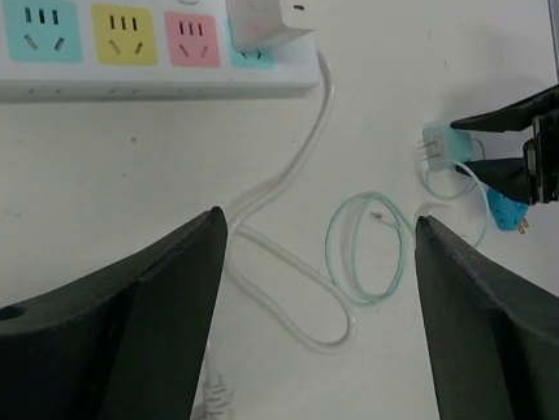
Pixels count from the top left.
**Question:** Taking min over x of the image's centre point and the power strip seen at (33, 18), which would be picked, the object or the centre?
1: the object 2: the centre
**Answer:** 1

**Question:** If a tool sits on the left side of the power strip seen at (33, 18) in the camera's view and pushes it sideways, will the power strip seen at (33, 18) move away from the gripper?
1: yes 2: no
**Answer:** 2

